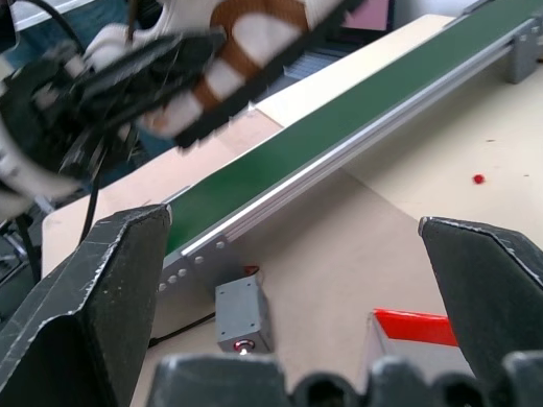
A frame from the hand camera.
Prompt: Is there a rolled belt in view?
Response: no

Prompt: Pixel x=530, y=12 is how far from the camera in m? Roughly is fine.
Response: 0.50 m

